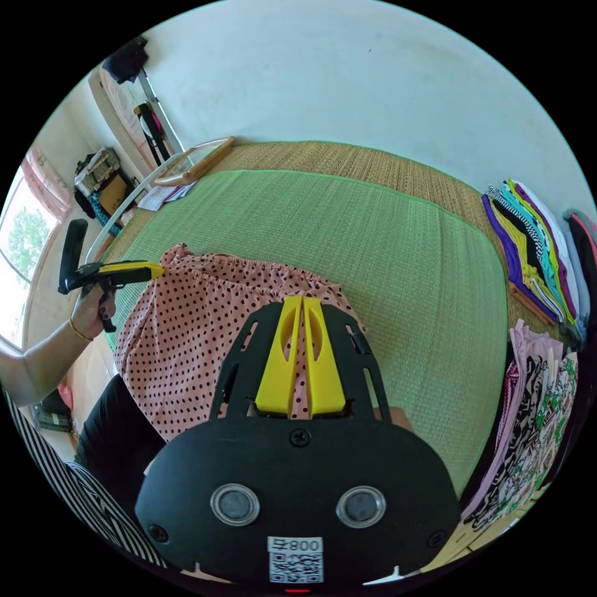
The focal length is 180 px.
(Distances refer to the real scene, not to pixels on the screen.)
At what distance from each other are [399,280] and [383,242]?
0.118 meters

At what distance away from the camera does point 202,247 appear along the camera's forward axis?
0.513m

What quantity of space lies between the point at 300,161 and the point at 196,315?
2.450ft

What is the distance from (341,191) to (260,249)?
0.344 meters

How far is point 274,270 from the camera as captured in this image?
39.8 cm

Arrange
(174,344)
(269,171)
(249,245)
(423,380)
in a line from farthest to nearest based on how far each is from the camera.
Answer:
(269,171) → (249,245) → (174,344) → (423,380)

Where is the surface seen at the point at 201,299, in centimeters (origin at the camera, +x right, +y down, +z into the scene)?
(-25.8, -1.2, 40.3)

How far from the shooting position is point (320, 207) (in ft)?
1.630

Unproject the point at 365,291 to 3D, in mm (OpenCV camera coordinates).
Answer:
(144, -28, 383)

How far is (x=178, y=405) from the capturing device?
301 millimetres

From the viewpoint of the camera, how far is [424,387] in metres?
0.287

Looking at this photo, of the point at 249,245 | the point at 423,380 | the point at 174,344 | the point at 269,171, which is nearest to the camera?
the point at 423,380

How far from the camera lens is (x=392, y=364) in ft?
1.049

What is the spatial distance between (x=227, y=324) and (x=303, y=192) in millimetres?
495

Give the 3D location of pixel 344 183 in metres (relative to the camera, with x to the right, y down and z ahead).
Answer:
(0.153, -0.434, 0.529)

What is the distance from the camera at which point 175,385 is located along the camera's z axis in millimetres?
324

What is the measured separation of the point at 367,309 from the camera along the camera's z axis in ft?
1.208

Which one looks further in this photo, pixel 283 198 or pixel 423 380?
pixel 283 198

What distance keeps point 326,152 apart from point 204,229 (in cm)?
64.5

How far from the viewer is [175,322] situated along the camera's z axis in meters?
0.379

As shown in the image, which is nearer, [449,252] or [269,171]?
[449,252]

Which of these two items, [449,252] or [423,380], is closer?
[423,380]

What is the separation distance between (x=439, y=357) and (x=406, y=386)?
10.2 cm
